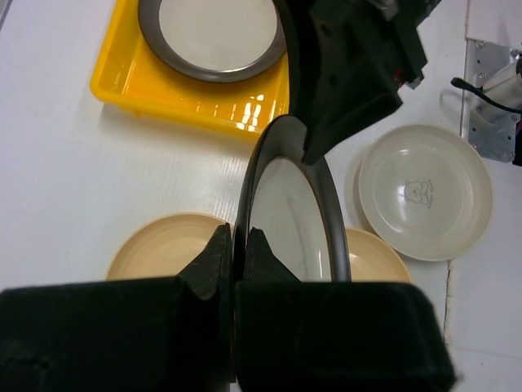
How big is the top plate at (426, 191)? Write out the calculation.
Real span ≈ 20.4 cm
Opposite edges: (376, 142), (475, 241)
Span in the image = √((475 − 376)² + (241 − 142)²) = 140 px
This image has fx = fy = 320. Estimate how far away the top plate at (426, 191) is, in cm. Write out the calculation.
Distance from the camera = focal length × real span / span in the image = 320 × 20.4 / 140 = 46.6 cm
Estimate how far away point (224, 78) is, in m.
0.439
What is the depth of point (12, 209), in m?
0.407
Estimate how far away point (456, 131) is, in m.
0.502
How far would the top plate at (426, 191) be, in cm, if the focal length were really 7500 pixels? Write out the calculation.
Distance from the camera = focal length × real span / span in the image = 7500 × 20.4 / 140 = 1092.9 cm
